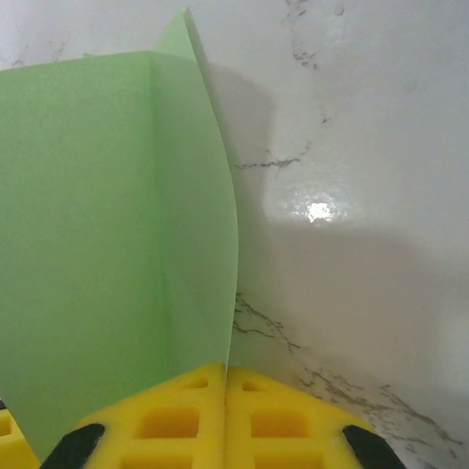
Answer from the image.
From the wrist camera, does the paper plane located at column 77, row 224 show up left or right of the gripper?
Confirmed: left.

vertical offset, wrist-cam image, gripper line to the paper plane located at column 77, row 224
Shift 3.3 cm up to line up.

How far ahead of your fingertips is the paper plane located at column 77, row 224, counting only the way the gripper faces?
Looks like 2.3 cm.

